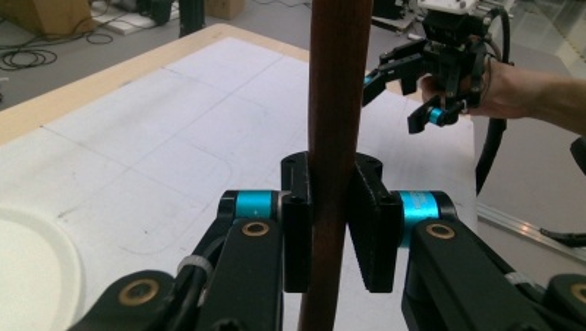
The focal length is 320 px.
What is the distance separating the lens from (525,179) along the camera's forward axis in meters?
1.581

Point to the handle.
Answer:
(340,120)

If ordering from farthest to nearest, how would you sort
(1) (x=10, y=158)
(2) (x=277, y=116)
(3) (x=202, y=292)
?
(2) (x=277, y=116) > (1) (x=10, y=158) > (3) (x=202, y=292)

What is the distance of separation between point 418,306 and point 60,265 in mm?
277

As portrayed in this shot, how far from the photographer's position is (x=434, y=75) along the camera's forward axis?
0.356 meters

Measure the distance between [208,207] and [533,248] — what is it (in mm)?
1423

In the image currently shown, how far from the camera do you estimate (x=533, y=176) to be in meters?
1.616

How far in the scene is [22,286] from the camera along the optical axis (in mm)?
233

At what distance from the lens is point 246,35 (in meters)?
0.723

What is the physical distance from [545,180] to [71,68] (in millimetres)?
2507

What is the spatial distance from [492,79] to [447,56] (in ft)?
0.231

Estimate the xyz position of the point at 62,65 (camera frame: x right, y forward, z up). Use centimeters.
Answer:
(-119.2, 164.3, 51.9)

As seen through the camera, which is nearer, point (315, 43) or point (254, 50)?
point (315, 43)

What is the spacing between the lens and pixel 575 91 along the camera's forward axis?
14.11 inches

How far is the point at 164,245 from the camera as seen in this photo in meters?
0.285

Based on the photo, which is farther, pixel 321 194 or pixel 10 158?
pixel 10 158

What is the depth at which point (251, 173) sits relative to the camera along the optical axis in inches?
14.56

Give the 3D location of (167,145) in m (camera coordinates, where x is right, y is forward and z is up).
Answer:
(-0.150, 0.382, 0.024)
